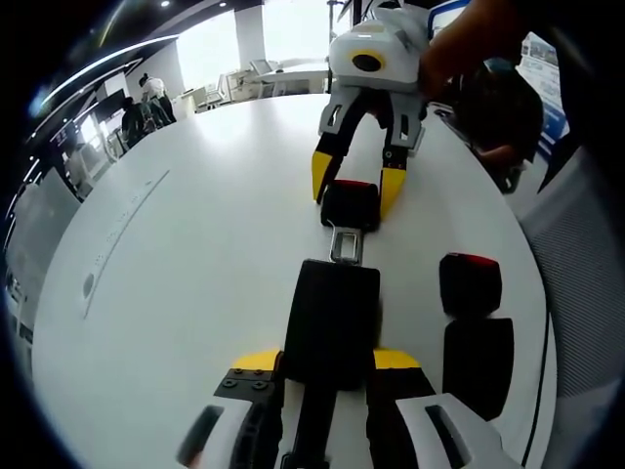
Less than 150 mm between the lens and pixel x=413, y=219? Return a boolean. false
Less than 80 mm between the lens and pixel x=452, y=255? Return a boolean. false
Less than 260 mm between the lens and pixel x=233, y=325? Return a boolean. true
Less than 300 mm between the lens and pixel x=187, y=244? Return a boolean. true
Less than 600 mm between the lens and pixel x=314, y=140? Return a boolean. true
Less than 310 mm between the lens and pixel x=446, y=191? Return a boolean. true
